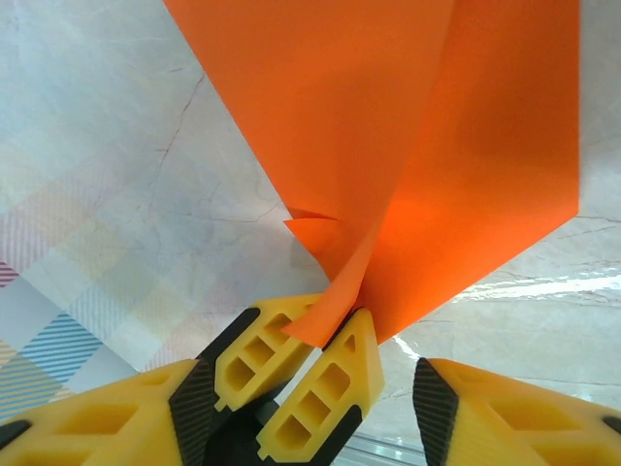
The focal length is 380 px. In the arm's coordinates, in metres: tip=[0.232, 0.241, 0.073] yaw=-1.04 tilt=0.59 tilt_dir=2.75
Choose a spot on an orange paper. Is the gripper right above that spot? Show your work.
Orange paper: pixel (408, 125)
Where the gripper would land: (394, 221)
Offset right in the image ≈ -0.001 m
Offset up in the image ≈ 0.035 m
Image right, in the arm's axes = (cos(yaw), sin(yaw)) = (cos(-1.04), sin(-1.04)) = (0.506, -0.862)
Image up, in the arm's axes = (-sin(yaw), cos(yaw)) = (0.862, 0.506)
Move = offset right × image right + offset up × image up = -0.001 × (0.506, -0.862) + 0.035 × (0.862, 0.506) = (0.030, 0.019) m
Goal = tip + move = (0.232, 0.241) + (0.030, 0.019) = (0.262, 0.260) m
Length of the move = √(0.030² + 0.019²) = 0.036 m
Lined up (within 0.02 m)? 0.036 ≥ 0.02, so no
